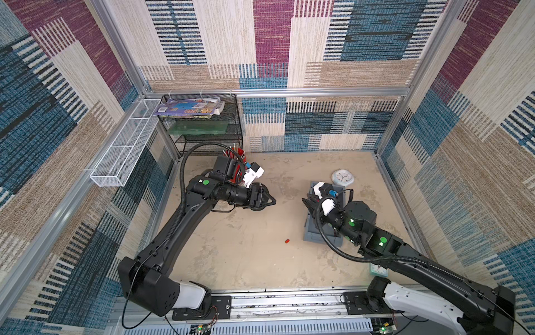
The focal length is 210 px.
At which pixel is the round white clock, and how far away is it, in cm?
(345, 177), 108.6 cm
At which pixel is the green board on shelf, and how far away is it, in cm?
(185, 127), 100.0 cm
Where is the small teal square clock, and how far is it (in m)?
(376, 269), 0.810 m
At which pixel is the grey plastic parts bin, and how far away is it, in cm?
(332, 239), 85.0 cm
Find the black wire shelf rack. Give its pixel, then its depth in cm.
(188, 123), 105.0 cm
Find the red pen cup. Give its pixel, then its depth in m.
(237, 153), 1.045 m
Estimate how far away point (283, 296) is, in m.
0.79
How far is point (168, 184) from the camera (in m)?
1.16
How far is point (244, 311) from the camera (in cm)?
74.5
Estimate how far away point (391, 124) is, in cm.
109.3
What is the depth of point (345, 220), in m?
0.55
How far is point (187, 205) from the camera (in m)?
0.49
